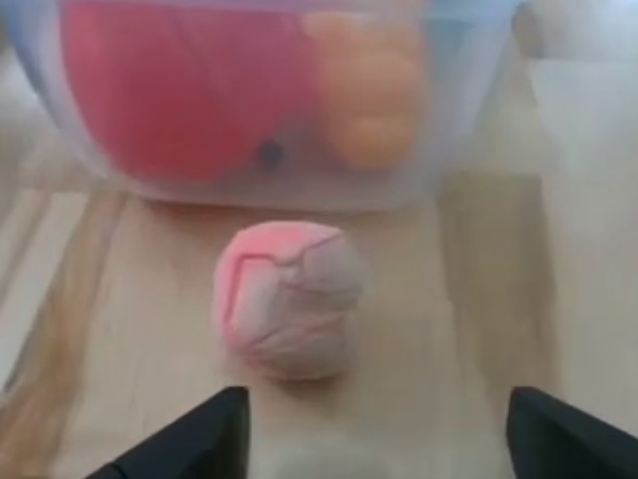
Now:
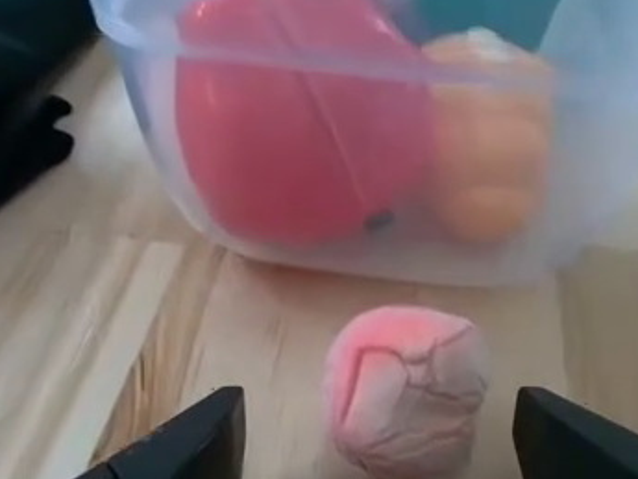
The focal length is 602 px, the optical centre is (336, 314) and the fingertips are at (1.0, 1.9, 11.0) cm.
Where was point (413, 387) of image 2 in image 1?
[286, 287]
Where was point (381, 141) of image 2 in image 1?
[260, 75]
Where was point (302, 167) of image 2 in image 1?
[186, 103]
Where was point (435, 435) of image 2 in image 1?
[309, 330]
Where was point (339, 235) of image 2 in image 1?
[229, 169]
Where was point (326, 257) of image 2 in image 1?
[221, 192]
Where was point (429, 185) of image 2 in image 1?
[312, 117]
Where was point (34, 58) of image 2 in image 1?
out of view
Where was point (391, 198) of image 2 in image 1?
[276, 130]
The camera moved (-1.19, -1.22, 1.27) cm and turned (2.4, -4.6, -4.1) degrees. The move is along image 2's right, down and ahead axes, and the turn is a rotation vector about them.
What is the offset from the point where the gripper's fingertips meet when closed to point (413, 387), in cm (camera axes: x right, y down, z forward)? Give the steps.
In image 1: (286, 287)
Lens distortion: small
Without the rotation = (286, 287) rotated by (-2.4, 4.6, 4.1) degrees = (336, 311)
Parallax in x = 336 - 413 = -77 px
Pixels from centre = 336 - 336 = 0 px
Depth = (focal length × move right - pixels from centre × move ahead) / parallax = (602 × (-1.19) - 0 × 1.27) / (-77) = (-716.38 - 0) / (-77) = -716.38 / (-77) = 9.3 cm
Right of the camera = (x - centre x) × depth / focal length = (413 - 336) × 9.3 / 602 = 1.2 cm
Down from the camera = (y - centre y) × depth / focal length = (387 - 314) × 9.3 / 602 = 1.1 cm
From the fingertips = (right, down, depth) - fingertips = (1.2, 1.1, 9.3) - (1.0, 1.9, 11.0) = (0.2, -0.8, -1.7) cm
Between the fingers? maybe
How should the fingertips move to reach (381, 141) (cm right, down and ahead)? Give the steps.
In image 1: (260, 75)
Lens distortion: small
Without the rotation = (260, 75) rotated by (-2.4, 4.6, 4.1) degrees = (325, 102)
Parallax in x = 325 - 381 = -56 px
Pixels from centre = 325 - 336 = -11 px
Depth = (focal length × move right - pixels from centre × move ahead) / parallax = (602 × (-1.19) - (-11) × 1.27) / (-56) = (-716.38 - (-13.97)) / (-56) = -702.41 / (-56) = 12.5 cm
Right of the camera = (x - centre x) × depth / focal length = (381 - 336) × 12.5 / 602 = 0.9 cm
Down from the camera = (y - centre y) × depth / focal length = (141 - 314) × 12.5 / 602 = -3.6 cm
From the fingertips = (right, down, depth) - fingertips = (0.9, -3.6, 12.5) - (1.0, 1.9, 11.0) = (-0.1, -5.5, 1.5) cm
Between the fingers? no
